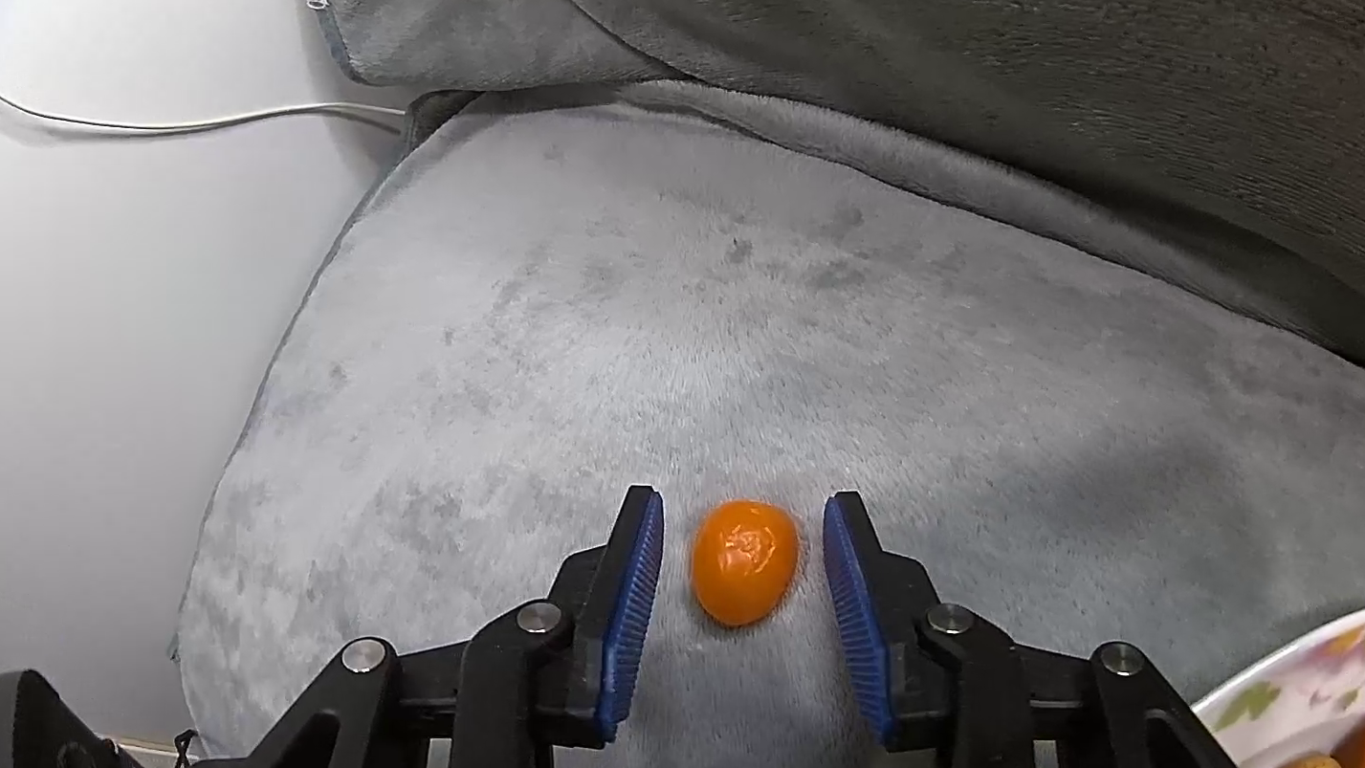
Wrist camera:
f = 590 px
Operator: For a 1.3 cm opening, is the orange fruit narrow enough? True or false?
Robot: False.
